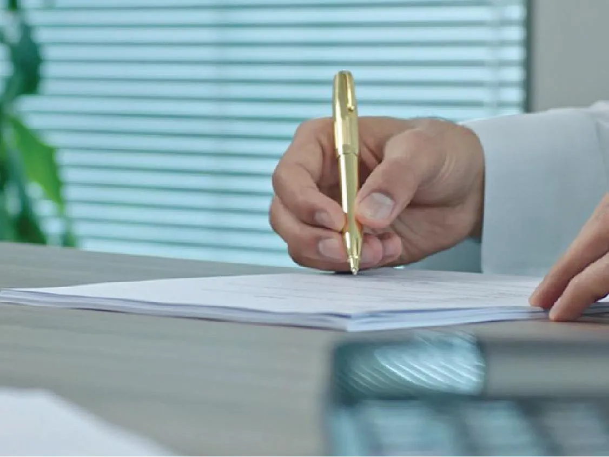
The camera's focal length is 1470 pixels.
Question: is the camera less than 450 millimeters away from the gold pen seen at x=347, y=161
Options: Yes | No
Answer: No

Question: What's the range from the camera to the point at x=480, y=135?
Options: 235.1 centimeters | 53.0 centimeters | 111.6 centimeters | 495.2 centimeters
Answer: 111.6 centimeters

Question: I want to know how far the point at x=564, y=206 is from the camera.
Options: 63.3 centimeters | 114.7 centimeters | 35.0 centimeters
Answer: 114.7 centimeters

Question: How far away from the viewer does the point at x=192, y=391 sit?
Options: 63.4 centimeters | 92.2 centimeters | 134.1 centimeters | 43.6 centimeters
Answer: 63.4 centimeters

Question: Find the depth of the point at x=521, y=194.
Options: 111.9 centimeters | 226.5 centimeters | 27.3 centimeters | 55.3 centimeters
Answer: 111.9 centimeters

